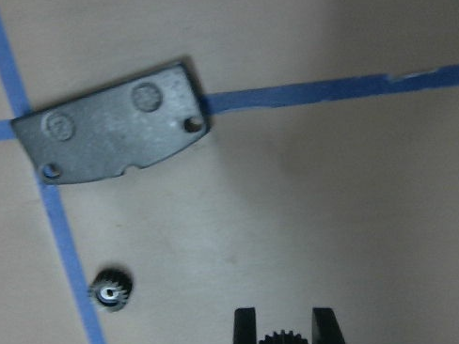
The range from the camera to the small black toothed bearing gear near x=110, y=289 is 23.9cm.
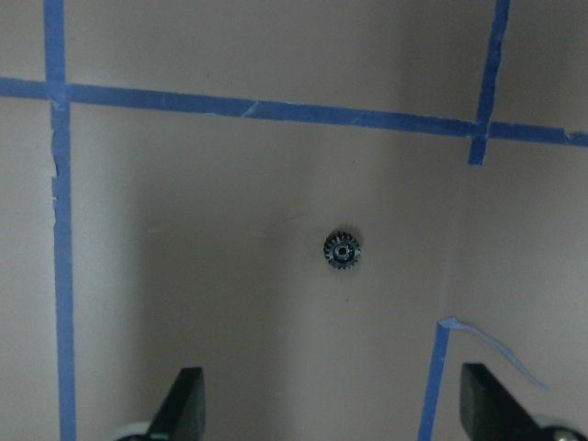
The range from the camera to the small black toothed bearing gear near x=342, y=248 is 26.3cm.
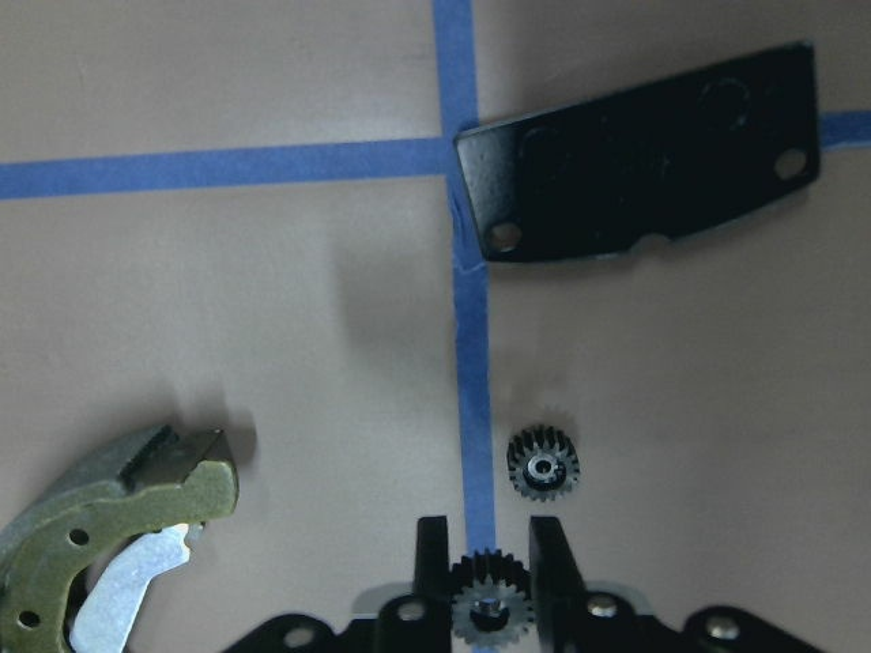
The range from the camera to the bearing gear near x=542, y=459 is 19.2cm.
